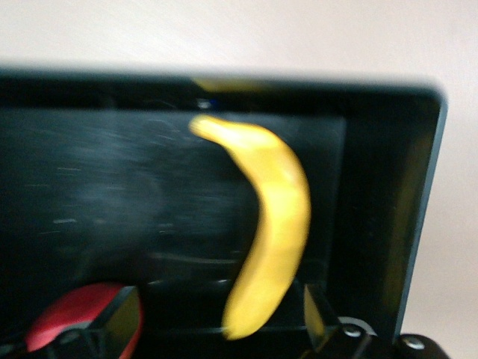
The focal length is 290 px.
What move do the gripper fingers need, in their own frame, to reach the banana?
right 2.7 centimeters; up 7.4 centimeters; forward 4.2 centimeters
